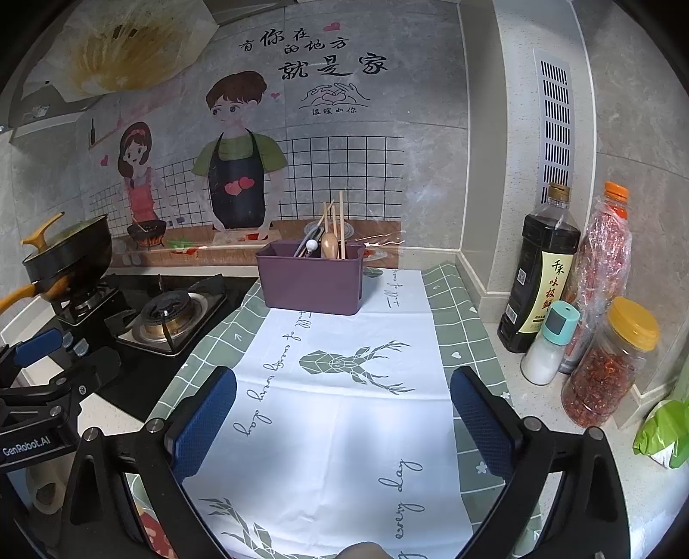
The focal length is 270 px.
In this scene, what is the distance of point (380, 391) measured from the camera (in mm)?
314

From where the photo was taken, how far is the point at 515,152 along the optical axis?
0.29m

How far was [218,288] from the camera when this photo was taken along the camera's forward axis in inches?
20.12

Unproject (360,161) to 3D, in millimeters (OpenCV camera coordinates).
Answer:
(36, -281, 518)

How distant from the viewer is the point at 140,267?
2.375 feet

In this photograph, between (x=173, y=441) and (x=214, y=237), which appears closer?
(x=173, y=441)

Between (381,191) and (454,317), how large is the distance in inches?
12.13

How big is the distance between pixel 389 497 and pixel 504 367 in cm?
25.8

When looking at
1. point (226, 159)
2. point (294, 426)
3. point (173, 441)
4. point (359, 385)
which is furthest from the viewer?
point (226, 159)

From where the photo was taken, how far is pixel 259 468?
223 millimetres

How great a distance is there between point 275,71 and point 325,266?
1.542ft

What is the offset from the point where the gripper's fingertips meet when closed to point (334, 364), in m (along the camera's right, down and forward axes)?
(-0.014, 0.066, 0.235)

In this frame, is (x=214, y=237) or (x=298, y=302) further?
(x=214, y=237)

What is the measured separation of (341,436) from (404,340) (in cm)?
19.1

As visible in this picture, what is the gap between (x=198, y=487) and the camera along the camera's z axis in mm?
189

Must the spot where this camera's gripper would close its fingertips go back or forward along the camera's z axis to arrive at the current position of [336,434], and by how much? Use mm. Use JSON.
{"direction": "forward", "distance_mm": 134}

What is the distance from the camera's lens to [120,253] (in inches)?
28.78

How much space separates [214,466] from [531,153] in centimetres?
59.1

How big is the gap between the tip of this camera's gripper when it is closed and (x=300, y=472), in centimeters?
18.1

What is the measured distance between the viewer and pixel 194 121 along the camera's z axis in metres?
0.50

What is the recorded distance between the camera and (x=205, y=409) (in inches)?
3.02

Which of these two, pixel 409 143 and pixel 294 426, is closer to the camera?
pixel 294 426

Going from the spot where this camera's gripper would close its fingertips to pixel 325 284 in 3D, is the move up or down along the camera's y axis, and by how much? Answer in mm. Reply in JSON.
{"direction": "up", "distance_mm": 50}

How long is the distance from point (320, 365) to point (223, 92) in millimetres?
647

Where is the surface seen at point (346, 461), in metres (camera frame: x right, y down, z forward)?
(0.003, 0.176, 0.235)

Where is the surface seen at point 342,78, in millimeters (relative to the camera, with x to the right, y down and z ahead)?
(-3, -450, 426)

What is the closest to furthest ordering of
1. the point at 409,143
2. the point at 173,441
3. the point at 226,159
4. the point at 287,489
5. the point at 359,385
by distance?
the point at 173,441 < the point at 287,489 < the point at 359,385 < the point at 409,143 < the point at 226,159
